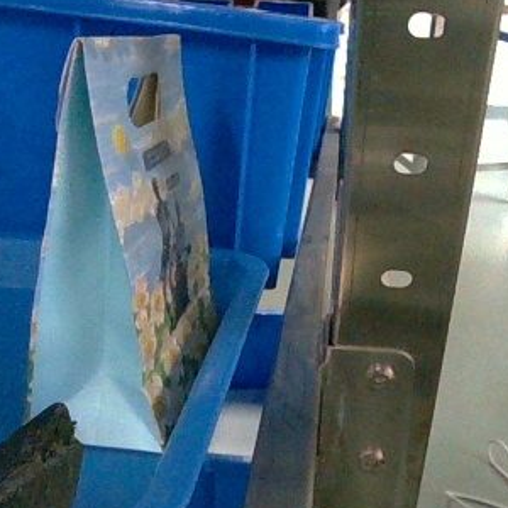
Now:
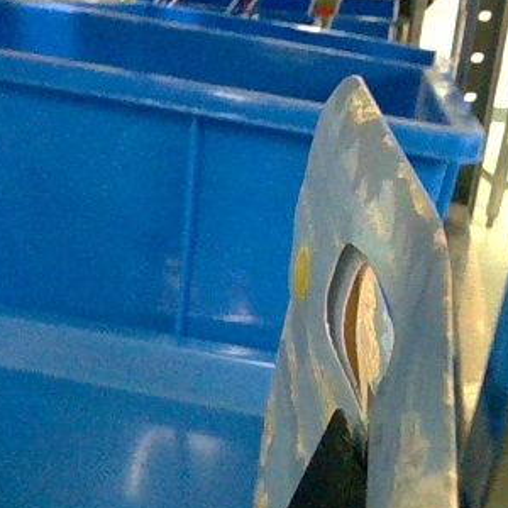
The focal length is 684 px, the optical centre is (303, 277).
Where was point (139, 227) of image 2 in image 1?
[36, 134]
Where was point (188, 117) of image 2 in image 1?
[72, 22]
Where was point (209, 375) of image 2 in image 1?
hidden
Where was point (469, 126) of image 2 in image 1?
[332, 22]
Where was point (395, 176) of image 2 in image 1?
moved
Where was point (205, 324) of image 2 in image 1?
hidden
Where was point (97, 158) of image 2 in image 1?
out of view
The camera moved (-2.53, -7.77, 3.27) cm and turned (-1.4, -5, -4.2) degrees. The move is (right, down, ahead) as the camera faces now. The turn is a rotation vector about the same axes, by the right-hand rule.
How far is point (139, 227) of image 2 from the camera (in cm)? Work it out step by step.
In image 1: (36, 134)
Lens distortion: small
With the camera's turn undone = (36, 134) rotated by (1.4, 5, 4.2) degrees = (113, 104)
Parallax in y = 104 - 227 = -123 px
Pixels from centre = 104 - 277 = -173 px
Depth = (focal length * move down - pixels from centre * move ahead) / parallax = (684 * (-7.77) - (-173) * 3.27) / (-123) = (-5314.68 - (-565.71)) / (-123) = -4748.97 / (-123) = 38.6 cm
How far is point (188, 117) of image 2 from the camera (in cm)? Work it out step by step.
In image 1: (72, 22)
Lens distortion: small
With the camera's turn undone = (72, 22) rotated by (1.4, 5, 4.2) degrees = (154, -5)
Parallax in y = -5 - 117 = -122 px
Pixels from centre = -5 - 277 = -282 px
Depth = (focal length * move down - pixels from centre * move ahead) / parallax = (684 * (-7.77) - (-282) * 3.27) / (-122) = (-5314.68 - (-922.14)) / (-122) = -4392.54 / (-122) = 36.0 cm
